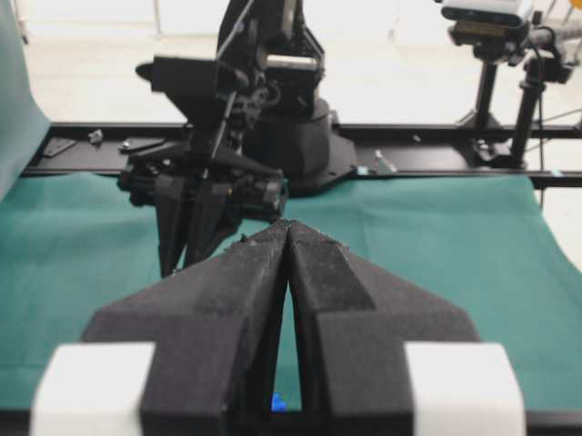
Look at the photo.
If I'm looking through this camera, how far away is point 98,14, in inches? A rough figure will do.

118in

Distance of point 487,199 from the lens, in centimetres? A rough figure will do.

66cm

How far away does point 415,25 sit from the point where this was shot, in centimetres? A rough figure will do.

310cm

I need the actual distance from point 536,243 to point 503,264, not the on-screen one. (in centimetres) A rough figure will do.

6cm

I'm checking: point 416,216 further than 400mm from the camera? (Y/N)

Y

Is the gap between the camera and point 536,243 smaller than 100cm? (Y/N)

Y

